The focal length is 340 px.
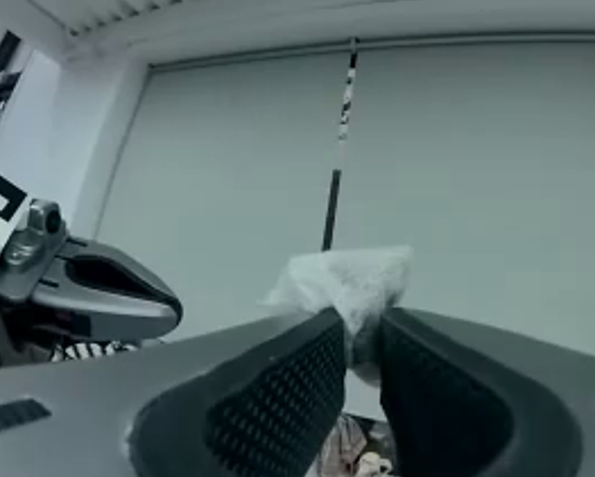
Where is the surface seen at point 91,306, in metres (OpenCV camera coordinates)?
(-0.151, 0.055, 0.250)

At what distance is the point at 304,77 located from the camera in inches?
72.46

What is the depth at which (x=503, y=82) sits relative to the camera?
137.6cm

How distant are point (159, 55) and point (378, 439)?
9.200 ft

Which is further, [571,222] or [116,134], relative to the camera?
[116,134]

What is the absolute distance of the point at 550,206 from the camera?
1.25 meters

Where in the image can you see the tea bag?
(338,285)

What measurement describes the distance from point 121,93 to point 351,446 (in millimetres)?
2569

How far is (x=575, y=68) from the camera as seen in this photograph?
121.8 centimetres

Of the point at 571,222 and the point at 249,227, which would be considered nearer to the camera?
the point at 571,222

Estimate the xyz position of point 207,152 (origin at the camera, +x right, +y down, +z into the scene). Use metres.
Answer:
(-0.561, -0.500, 2.044)

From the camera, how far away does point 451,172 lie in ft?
4.76

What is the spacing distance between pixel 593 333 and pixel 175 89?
2.81 m

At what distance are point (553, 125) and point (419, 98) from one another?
2.257 ft

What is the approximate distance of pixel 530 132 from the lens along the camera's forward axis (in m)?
1.31

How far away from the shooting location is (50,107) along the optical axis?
262.4 cm

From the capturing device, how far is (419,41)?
62.16 inches
